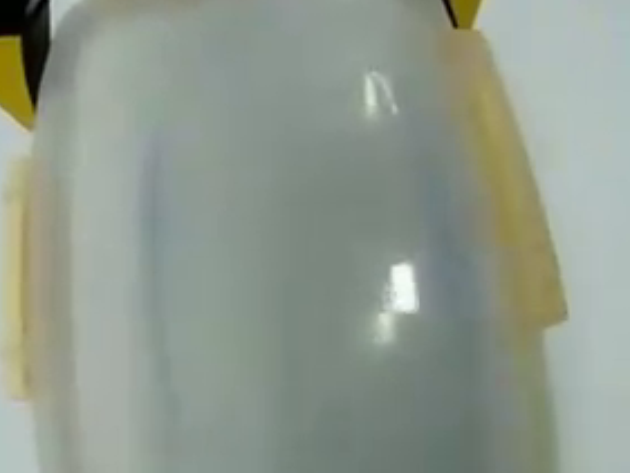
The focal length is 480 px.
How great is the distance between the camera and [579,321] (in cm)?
13.7

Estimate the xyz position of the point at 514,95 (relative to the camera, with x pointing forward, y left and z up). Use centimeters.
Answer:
(16.3, -7.4, 5.5)

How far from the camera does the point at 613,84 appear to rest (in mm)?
158

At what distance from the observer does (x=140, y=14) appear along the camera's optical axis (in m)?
0.114

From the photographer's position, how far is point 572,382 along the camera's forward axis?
132mm

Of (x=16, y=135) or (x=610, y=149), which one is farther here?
(x=16, y=135)

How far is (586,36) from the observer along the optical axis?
0.166 m

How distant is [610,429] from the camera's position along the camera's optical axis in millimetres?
125

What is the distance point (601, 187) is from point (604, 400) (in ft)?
0.241

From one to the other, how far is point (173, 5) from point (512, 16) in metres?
0.137

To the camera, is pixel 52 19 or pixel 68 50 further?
pixel 52 19

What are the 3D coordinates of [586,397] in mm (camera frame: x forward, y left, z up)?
(130, -89, -48)

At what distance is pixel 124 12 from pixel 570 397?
175 millimetres

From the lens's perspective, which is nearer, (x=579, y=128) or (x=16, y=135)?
(x=579, y=128)

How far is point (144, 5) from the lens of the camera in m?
0.114

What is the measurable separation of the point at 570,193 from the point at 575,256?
0.074ft

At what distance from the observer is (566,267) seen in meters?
0.143
